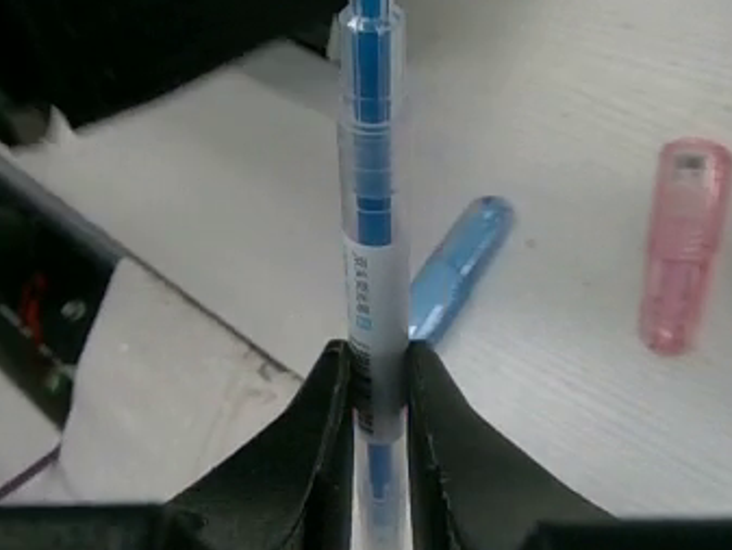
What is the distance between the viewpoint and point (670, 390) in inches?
13.32

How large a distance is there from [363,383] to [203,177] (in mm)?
399

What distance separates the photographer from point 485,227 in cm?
38.6

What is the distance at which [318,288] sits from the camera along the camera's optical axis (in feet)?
1.48

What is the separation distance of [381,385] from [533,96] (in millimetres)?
283

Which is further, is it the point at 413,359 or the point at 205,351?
the point at 205,351

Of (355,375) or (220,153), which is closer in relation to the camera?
(355,375)

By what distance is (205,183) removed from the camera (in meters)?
0.51

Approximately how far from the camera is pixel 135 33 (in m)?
0.19

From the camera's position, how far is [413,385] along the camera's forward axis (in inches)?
4.64

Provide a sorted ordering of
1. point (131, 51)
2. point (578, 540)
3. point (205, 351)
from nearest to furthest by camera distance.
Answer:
point (578, 540)
point (131, 51)
point (205, 351)

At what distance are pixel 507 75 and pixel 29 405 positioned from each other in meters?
0.40

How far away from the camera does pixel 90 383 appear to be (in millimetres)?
544

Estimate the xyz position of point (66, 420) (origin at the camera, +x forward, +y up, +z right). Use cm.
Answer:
(56.0, -9.3, -19.3)

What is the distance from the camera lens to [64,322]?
556 millimetres

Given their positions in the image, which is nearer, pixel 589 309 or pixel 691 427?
pixel 691 427

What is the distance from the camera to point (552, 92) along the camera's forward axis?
38.5 centimetres

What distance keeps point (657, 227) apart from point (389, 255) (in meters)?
0.24

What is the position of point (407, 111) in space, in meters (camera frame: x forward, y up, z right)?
(0.431, 0.083, 0.021)

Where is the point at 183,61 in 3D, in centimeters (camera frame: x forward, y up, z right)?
(19.9, 5.0, -4.3)

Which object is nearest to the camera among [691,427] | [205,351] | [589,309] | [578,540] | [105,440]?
[578,540]

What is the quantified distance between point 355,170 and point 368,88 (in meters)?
0.01

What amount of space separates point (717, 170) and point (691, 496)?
0.13m
